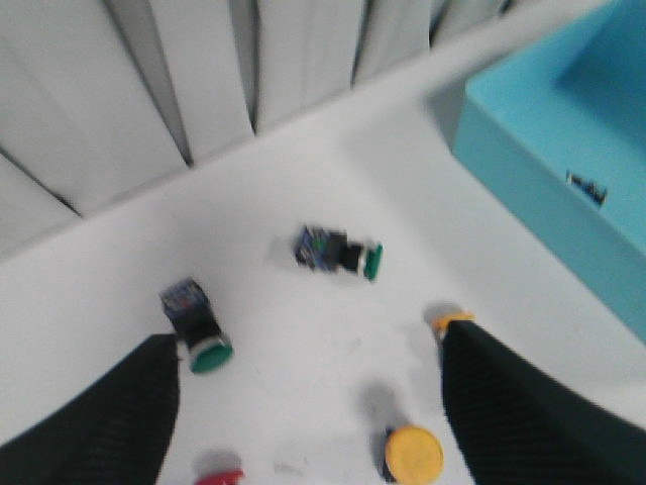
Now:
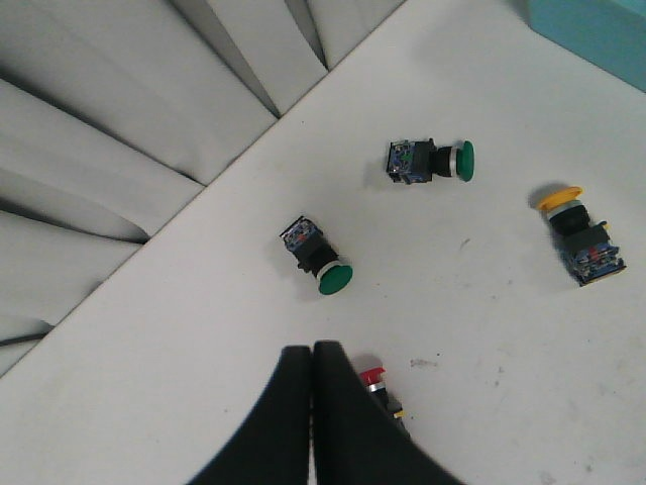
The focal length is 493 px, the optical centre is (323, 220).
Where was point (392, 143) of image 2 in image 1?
[306, 227]
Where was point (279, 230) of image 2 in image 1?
[160, 290]
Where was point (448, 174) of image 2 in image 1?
[355, 270]
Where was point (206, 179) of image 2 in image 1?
[85, 209]
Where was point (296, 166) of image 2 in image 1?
[196, 221]
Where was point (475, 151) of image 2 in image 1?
[384, 254]
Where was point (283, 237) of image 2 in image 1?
[164, 300]
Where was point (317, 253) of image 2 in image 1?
[199, 326]
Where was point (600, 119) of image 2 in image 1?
[497, 252]
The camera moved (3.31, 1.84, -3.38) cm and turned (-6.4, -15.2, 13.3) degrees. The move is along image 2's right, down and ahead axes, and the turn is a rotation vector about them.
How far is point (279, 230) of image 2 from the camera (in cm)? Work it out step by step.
Same point in image 1: (160, 290)
Lens distortion: small
Corrected for the turn = (160, 290) rotated by (6.4, 15.2, -13.3) degrees = (309, 252)
Disparity in x = 309 − 279 = 30 px
Pixels from centre = 309 − 323 = -14 px
Depth = (focal length × move right − pixels from centre × move ahead) ÷ disparity = (493 × 3.31 − (-14) × (-3.38)) ÷ 30 = (1631.83 − 47.32) ÷ 30 = 1584.51 ÷ 30 = 52.8 cm
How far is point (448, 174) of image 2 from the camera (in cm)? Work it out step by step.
Same point in image 1: (355, 270)
Lens distortion: small
Corrected for the turn = (355, 270) rotated by (6.4, 15.2, -13.3) degrees = (495, 191)
Disparity in x = 495 − 448 = 47 px
Pixels from centre = 495 − 323 = 172 px
Depth = (focal length × move right − pixels from centre × move ahead) ÷ disparity = (493 × 3.31 − 172 × (-3.38)) ÷ 47 = (1631.83 − (-581.36)) ÷ 47 = 2213.19 ÷ 47 = 47.1 cm
